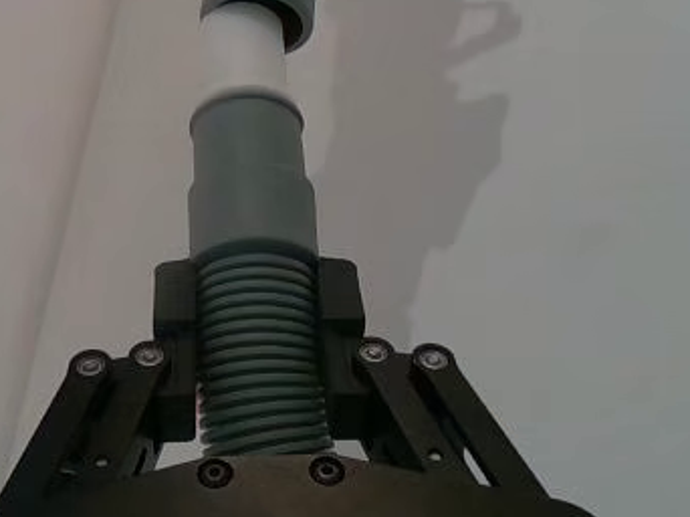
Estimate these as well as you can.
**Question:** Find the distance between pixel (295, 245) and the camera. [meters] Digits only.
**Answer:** 0.171

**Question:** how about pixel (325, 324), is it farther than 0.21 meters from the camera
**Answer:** No

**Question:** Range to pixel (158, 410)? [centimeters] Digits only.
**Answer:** 14.9

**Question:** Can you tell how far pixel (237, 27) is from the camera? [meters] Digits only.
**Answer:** 0.192

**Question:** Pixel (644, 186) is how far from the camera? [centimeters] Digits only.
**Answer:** 28.7

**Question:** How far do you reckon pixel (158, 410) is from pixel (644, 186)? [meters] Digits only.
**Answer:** 0.201

